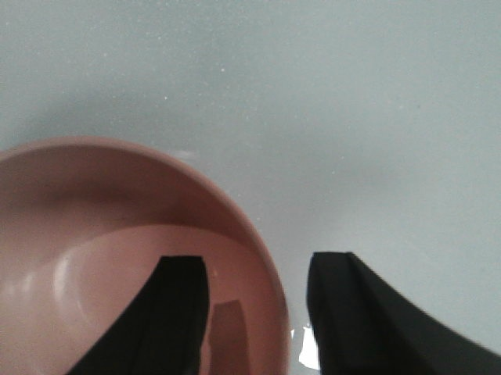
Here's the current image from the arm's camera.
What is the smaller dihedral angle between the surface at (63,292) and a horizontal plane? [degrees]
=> 15
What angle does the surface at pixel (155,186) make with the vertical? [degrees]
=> 36
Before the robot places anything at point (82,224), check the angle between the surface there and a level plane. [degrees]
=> 41
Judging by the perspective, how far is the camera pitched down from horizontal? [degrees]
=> 86
